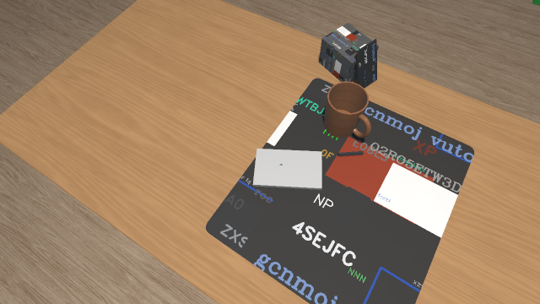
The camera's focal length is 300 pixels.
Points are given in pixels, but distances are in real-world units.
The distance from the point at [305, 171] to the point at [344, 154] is 8.6 cm.
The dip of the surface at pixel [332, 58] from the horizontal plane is 90°.
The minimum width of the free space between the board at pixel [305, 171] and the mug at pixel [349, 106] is 4.7 cm.
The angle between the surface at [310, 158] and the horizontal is 0°.
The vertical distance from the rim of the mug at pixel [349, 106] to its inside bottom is 8.2 cm.
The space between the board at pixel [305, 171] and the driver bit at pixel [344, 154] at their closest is 3.1 cm.
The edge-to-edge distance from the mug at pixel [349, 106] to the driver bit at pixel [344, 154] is 2.6 cm.
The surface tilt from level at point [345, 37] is 0°.
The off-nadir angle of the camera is 28°.
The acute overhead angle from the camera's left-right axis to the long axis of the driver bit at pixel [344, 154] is 3°.
